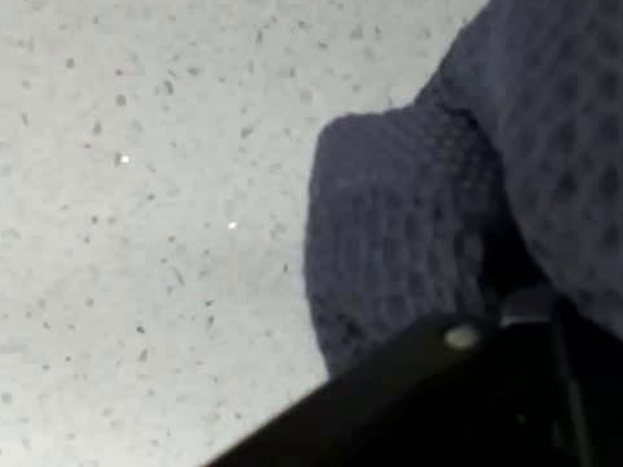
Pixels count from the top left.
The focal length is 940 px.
[INFO] estimated depth of the spot at 161,367: 0.261 m.
[INFO] far object the spot at 583,453 vs the spot at 533,9: The spot at 533,9.
[INFO] depth at the spot at 66,306: 0.258 m.
[INFO] est. distance the spot at 533,9 to the spot at 619,317: 0.043 m.
[INFO] estimated depth of the spot at 99,263: 0.253 m.
